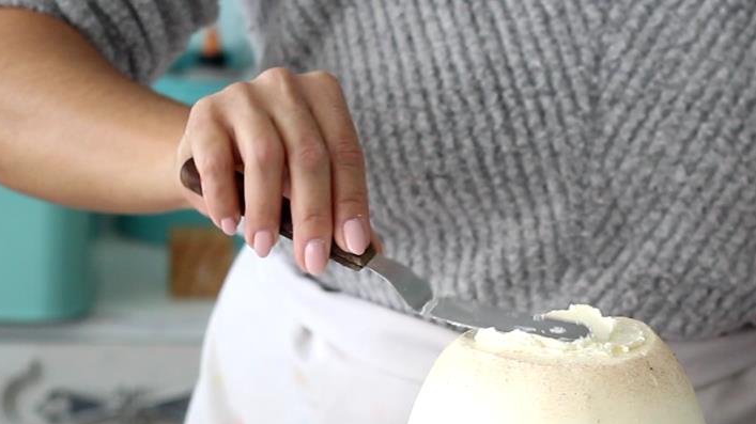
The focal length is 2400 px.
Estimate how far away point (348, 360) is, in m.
1.462
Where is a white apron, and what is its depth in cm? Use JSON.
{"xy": [375, 364], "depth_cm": 144.3}
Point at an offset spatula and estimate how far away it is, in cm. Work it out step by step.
Pixel: (415, 281)
Endpoints: (180, 179), (580, 339)
Size in the image = sqrt((580 - 180)^2 + (339 - 179)^2) = 431 px
Physical size: about 20.8 cm
Depth = focal length * physical size / size in the image = 2400 * 20.8 / 431 = 115.8 cm
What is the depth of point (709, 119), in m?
1.389
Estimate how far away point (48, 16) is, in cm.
136.6
